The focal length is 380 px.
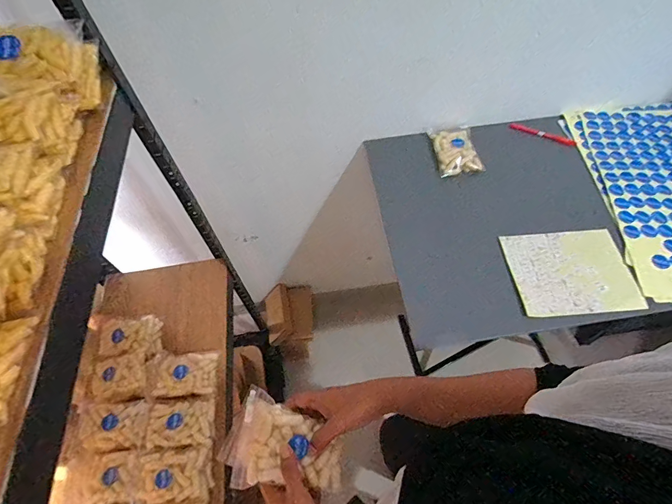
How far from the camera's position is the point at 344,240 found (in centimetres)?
136.2

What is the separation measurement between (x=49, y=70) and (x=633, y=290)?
903 millimetres

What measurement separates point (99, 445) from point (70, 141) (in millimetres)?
568

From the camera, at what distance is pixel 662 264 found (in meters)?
0.671

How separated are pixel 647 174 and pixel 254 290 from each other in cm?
116.8

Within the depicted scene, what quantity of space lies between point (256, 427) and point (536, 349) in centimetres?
51.3

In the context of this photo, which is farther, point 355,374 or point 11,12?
point 355,374

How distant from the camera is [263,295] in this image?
1.397 m

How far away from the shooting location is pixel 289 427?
18.87 inches

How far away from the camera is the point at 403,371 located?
144.8 cm

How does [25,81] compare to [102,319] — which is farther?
[102,319]

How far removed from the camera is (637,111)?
3.024 ft

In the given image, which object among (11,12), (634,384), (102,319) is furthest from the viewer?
(102,319)

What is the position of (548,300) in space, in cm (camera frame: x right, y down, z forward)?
(36.8, 8.5, 64.9)

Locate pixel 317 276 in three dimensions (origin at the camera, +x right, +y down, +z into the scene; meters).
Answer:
(-0.069, 0.093, 1.420)

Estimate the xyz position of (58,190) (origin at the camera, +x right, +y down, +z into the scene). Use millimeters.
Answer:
(-284, -63, 394)

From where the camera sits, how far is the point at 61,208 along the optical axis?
1.302ft

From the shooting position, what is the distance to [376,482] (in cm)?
115.3

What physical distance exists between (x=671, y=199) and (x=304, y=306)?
3.591 ft

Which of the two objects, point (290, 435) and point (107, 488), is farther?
point (107, 488)

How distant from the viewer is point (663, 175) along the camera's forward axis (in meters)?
0.796

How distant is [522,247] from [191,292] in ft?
2.446

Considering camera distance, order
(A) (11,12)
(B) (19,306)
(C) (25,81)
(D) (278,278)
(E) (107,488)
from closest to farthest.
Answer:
1. (B) (19,306)
2. (C) (25,81)
3. (A) (11,12)
4. (E) (107,488)
5. (D) (278,278)
